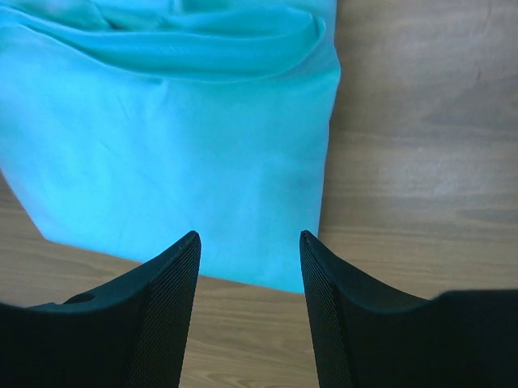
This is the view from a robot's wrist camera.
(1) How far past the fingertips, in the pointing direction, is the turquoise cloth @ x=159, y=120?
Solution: Something like 8.0 centimeters.
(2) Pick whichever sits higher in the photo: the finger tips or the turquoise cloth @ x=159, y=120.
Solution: The turquoise cloth @ x=159, y=120 is higher in the photo.
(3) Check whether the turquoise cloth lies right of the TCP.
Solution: No.
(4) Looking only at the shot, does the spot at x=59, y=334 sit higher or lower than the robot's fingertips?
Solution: The spot at x=59, y=334 is lower in the shot.
